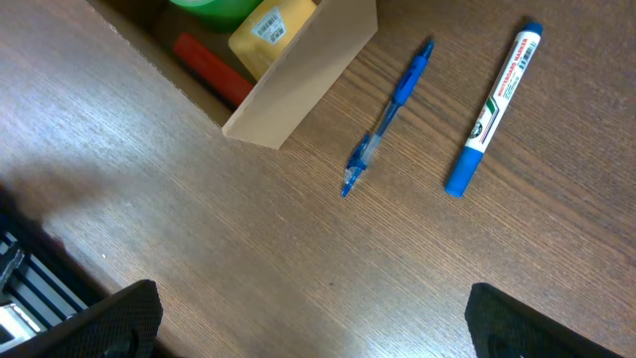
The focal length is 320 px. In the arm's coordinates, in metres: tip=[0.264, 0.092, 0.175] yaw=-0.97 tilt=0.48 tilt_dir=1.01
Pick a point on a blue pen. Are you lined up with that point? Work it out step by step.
Blue pen: pixel (359, 162)
Going straight down, the gripper lands at: (360, 221)
Offset right in the picture ≈ -0.001 m
Offset up in the picture ≈ 0.050 m
Picture right, in the arm's axes = (cos(yaw), sin(yaw)) = (cos(-0.97), sin(-0.97)) = (0.565, -0.825)
Picture up, in the arm's axes = (-sin(yaw), cos(yaw)) = (0.825, 0.565)
Move = offset right * picture right + offset up * picture up = -0.001 * (0.565, -0.825) + 0.050 * (0.825, 0.565) = (0.041, 0.029) m
Goal = tip + move = (0.264, 0.092) + (0.041, 0.029) = (0.305, 0.121) m
Length of the move = sqrt(0.041^2 + 0.029^2) = 0.050 m
Lined up (within 0.02 m)? 0.050 >= 0.02, so no
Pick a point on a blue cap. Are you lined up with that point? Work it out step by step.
Blue cap: pixel (471, 155)
Going straight down, the gripper lands at: (360, 221)
Offset right in the picture ≈ 0.086 m
Offset up in the picture ≈ 0.054 m
Picture right, in the arm's axes = (cos(yaw), sin(yaw)) = (cos(-0.97), sin(-0.97)) = (0.565, -0.825)
Picture up, in the arm's axes = (-sin(yaw), cos(yaw)) = (0.825, 0.565)
Move = offset right * picture right + offset up * picture up = 0.086 * (0.565, -0.825) + 0.054 * (0.825, 0.565) = (0.093, -0.040) m
Goal = tip + move = (0.264, 0.092) + (0.093, -0.040) = (0.357, 0.052) m
Length of the move = sqrt(0.093^2 + (-0.040)^2) = 0.101 m
Lined up (within 0.02 m)? 0.101 >= 0.02, so no
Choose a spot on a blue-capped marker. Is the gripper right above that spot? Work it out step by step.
Blue-capped marker: pixel (529, 38)
Going straight down, the gripper lands at: (360, 221)
Offset right in the picture ≈ 0.125 m
Offset up in the picture ≈ 0.140 m
Picture right, in the arm's axes = (cos(yaw), sin(yaw)) = (cos(-0.97), sin(-0.97)) = (0.565, -0.825)
Picture up, in the arm's axes = (-sin(yaw), cos(yaw)) = (0.825, 0.565)
Move = offset right * picture right + offset up * picture up = 0.125 * (0.565, -0.825) + 0.140 * (0.825, 0.565) = (0.186, -0.024) m
Goal = tip + move = (0.264, 0.092) + (0.186, -0.024) = (0.450, 0.068) m
Length of the move = sqrt(0.186^2 + (-0.024)^2) = 0.188 m
Lined up (within 0.02 m)? 0.188 >= 0.02, so no
